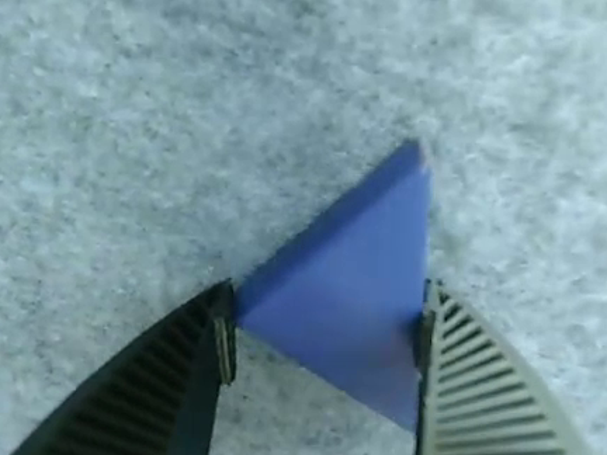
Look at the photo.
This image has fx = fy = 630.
Distance between the surface at column 4, row 382 and the surface at column 454, row 327 please
Report lengths in centimetres. 9.8cm
Distance between the surface at column 468, row 285 and the surface at column 247, row 180 please
Report lengths in centimetres. 4.1cm
Distance between the surface at column 479, row 194 and the surface at column 537, row 316 please
Report lengths in centimetres. 2.9cm
